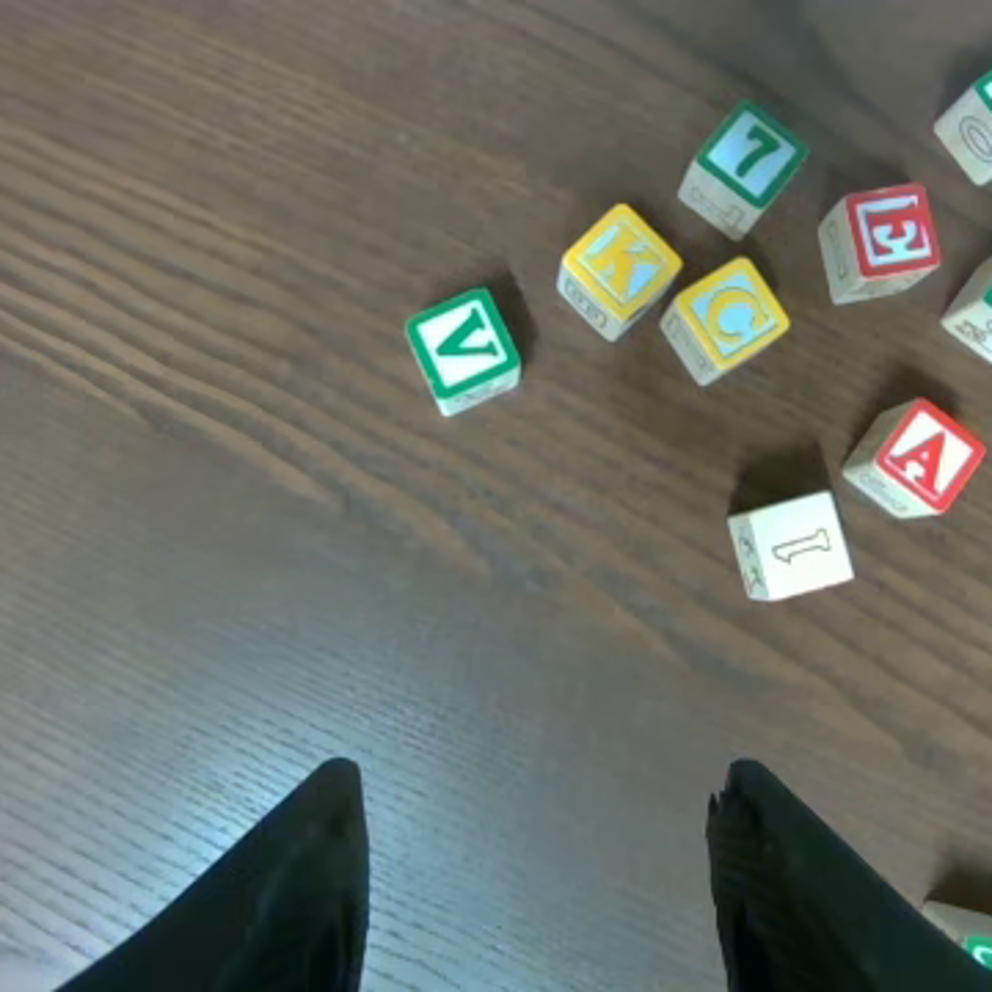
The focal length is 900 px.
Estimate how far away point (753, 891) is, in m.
0.08
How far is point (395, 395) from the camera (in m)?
0.32
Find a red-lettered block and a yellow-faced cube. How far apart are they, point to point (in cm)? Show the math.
Red-lettered block: pixel (916, 458), depth ≈ 29.8 cm
Yellow-faced cube: pixel (621, 263), depth ≈ 30.0 cm
Offset across the image ≈ 11.8 cm
Depth offset = 30.0 − 29.8 = 0.2 cm
Total distance = √(offset across the image² + depth offset²) = √(11.8² + 0.2²) = 11.8 cm
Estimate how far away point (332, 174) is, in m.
0.33
